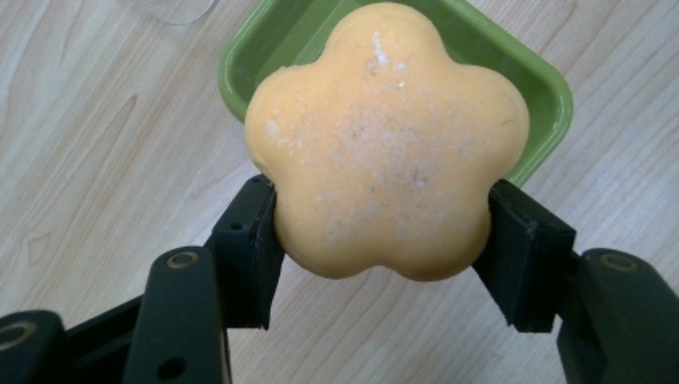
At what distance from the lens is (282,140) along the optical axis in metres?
0.079

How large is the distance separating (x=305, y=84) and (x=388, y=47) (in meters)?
0.020

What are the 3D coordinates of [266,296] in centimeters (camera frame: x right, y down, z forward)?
(-1.6, 2.4, 7.8)

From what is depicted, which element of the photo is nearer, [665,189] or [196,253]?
[196,253]

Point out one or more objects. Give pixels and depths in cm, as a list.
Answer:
- orange flower-shaped soap [386, 144]: 7.6 cm
- dish [545, 88]: 13.2 cm

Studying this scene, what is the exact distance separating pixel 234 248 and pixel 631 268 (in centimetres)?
7.8

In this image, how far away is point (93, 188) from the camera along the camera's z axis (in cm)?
18.9

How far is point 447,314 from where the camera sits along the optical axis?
172 mm

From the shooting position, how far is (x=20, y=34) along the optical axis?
18.9 cm

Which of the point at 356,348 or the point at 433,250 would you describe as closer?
the point at 433,250

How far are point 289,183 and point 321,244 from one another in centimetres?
1.6

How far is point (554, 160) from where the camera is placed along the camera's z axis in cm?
16.6

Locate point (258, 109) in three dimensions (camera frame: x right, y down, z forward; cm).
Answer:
(-1.9, -1.9, 8.1)

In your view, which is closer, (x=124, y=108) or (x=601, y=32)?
(x=601, y=32)

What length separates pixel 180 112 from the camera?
7.15 inches

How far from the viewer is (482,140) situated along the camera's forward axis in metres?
0.076

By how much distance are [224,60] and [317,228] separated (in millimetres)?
96

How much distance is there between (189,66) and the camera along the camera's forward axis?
0.591 ft
